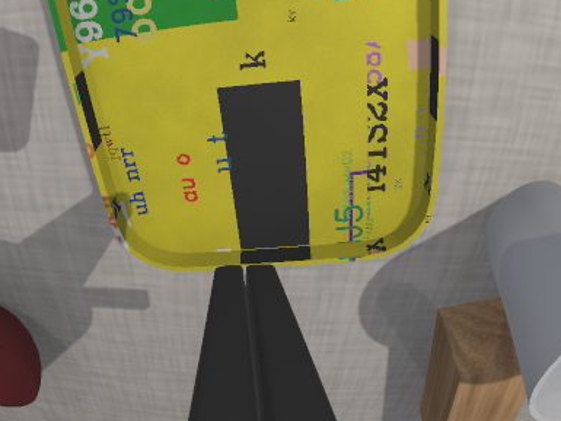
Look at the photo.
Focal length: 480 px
depth check: the block at x=471, y=383 vs the tray at x=258, y=60, which is farther
Use a full sentence.
Answer:
From the camera's viewpoint, the farther of the block at x=471, y=383 and the tray at x=258, y=60 is the block.
From the camera's point of view, is the point at x=366, y=395 or the point at x=242, y=21 farther away? Use a full sentence.
Answer:
Of the point at x=242, y=21 and the point at x=366, y=395, the one farther from the camera is the point at x=366, y=395.
Tell me the distance from the camera to the point at x=501, y=277. Use a full sentence.
Answer:
The camera sees the point at x=501, y=277 at a depth of 0.213 m.
